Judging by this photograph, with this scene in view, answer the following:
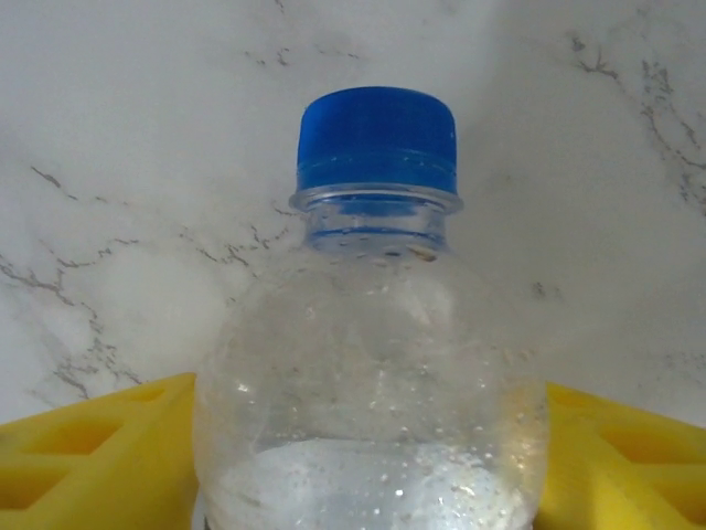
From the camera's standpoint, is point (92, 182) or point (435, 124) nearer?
point (435, 124)

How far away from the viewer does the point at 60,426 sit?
0.228 ft

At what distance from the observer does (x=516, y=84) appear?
107 mm

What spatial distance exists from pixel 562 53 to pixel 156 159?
10.6 cm

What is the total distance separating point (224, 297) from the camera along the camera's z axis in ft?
0.36

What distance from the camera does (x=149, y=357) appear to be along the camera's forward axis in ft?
0.36

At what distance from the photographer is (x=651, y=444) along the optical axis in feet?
0.22

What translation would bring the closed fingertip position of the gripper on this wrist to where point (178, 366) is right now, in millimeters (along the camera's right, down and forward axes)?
(-45, -3, 14)

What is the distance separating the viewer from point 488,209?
108 millimetres

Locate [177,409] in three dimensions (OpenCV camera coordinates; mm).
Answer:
(-32, 27, 79)

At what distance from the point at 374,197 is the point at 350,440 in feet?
0.13

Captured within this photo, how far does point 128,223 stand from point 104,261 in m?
0.01

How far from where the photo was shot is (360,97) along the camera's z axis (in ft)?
0.25

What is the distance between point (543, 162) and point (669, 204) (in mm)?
33

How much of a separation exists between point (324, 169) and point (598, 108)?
0.251ft

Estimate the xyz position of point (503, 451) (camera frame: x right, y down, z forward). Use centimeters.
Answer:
(2.3, 2.8, 6.4)

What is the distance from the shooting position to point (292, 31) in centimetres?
10.9

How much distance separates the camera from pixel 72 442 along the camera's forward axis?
0.07 metres

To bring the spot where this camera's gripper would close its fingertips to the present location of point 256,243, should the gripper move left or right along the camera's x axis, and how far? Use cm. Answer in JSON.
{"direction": "left", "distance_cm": 2.5}

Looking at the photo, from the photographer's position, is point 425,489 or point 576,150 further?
point 576,150

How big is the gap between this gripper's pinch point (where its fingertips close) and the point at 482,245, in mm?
48

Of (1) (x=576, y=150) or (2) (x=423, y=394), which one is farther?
(1) (x=576, y=150)

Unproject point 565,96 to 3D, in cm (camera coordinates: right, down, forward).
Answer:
(5.4, -4.2, 10.7)

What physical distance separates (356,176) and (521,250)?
54 millimetres
